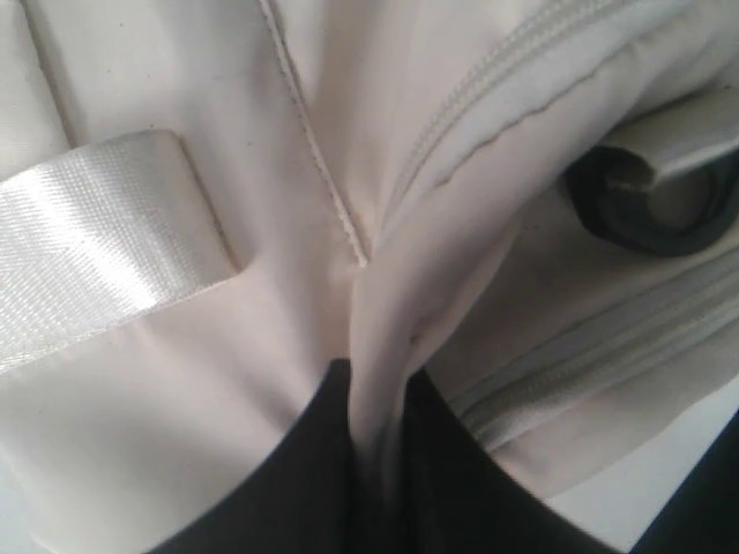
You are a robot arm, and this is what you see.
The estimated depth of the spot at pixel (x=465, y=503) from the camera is 6.9 cm.
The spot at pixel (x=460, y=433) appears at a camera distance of 8.7 cm.
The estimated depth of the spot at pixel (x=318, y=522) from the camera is 6.5 cm.
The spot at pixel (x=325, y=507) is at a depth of 6.9 cm.
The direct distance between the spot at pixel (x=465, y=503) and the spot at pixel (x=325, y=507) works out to 1.7 cm.
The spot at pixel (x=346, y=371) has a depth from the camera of 11.0 cm.
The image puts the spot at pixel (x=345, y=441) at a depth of 8.5 cm.
